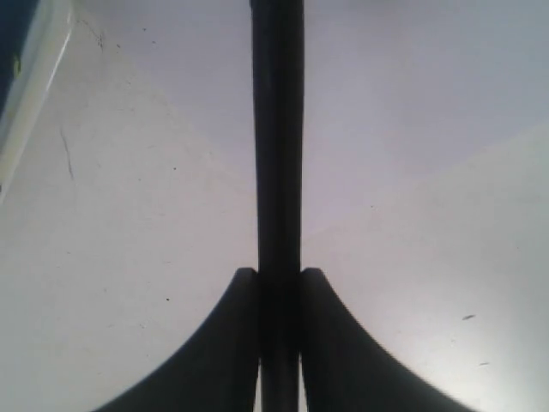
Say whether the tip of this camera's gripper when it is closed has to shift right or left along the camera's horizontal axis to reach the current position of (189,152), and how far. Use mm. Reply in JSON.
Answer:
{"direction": "left", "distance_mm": 37}

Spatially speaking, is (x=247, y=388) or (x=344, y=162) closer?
(x=247, y=388)

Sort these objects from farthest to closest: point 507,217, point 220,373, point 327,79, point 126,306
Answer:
point 126,306, point 507,217, point 327,79, point 220,373

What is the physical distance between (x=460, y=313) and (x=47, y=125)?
21.0 cm

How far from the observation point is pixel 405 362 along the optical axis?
0.782 feet

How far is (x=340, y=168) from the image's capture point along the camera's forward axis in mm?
172

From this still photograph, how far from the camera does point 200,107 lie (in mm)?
166

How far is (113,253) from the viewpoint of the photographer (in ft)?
0.727

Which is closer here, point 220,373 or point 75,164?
point 220,373

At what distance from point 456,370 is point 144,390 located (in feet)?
0.724

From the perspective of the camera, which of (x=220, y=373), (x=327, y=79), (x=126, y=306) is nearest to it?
(x=220, y=373)

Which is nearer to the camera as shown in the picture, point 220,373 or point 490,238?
point 220,373

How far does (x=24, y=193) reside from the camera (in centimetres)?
20.5

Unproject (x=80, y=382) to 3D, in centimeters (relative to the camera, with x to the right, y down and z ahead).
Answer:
(-13.6, 13.8, 30.1)

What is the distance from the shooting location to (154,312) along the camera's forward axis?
24.5 centimetres

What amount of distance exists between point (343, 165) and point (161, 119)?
0.076m

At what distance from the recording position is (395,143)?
162 mm

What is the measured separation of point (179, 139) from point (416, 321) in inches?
5.89

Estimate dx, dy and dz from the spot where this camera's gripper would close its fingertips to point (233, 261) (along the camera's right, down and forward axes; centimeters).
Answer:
(-2.2, 0.6, 9.3)

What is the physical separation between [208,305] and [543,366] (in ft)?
0.592

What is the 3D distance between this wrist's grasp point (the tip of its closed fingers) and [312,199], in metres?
0.071

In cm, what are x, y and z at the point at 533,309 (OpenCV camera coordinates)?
(12.3, 5.8, 20.2)

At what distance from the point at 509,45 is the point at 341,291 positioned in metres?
0.131

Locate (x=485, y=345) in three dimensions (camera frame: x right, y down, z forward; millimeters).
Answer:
(110, 82, 221)

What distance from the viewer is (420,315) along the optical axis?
0.215m

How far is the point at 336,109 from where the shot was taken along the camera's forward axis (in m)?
0.158

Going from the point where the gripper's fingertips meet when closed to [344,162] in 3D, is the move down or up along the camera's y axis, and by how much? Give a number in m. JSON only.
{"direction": "up", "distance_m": 0.042}
